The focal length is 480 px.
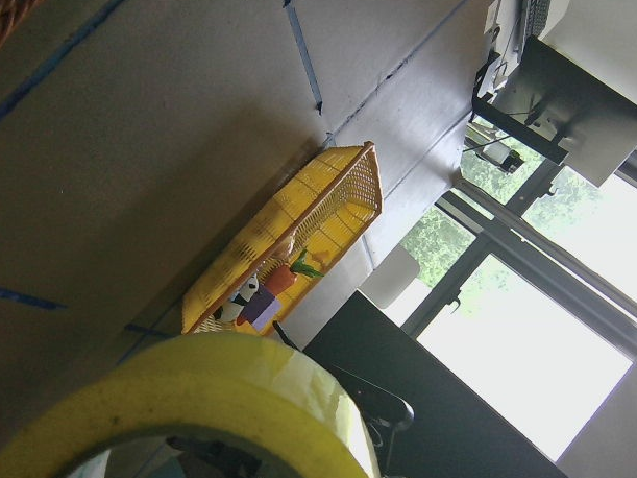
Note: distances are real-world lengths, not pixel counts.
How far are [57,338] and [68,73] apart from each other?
13.14 inches

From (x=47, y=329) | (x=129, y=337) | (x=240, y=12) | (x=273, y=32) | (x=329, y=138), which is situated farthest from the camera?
(x=329, y=138)

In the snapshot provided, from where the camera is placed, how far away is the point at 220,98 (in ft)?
1.681

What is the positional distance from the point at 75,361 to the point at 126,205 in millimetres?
253

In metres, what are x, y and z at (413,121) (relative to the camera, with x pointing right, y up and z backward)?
(0.188, 0.233, -0.964)

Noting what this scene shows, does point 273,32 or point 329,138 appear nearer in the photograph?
point 273,32

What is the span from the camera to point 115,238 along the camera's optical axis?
53.2cm

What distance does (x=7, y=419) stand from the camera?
59.4 centimetres

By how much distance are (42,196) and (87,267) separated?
12.5 cm

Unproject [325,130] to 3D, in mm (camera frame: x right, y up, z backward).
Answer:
(11, 161, -727)

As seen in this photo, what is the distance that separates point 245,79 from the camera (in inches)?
20.60

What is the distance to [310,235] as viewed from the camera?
92.3cm

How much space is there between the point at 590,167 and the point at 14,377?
132.5 centimetres

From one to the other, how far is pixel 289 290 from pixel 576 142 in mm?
841

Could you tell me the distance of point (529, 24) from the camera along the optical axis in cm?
111.7

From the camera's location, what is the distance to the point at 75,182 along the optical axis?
444mm

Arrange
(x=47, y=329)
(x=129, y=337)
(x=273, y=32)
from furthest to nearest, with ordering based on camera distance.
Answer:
1. (x=129, y=337)
2. (x=47, y=329)
3. (x=273, y=32)

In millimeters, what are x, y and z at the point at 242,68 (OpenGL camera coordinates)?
(-79, 178, -509)

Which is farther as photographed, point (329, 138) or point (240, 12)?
point (329, 138)

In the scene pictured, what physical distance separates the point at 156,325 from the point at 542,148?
1.052 meters

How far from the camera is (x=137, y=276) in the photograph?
0.610 metres

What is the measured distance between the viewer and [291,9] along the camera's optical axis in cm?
50.5
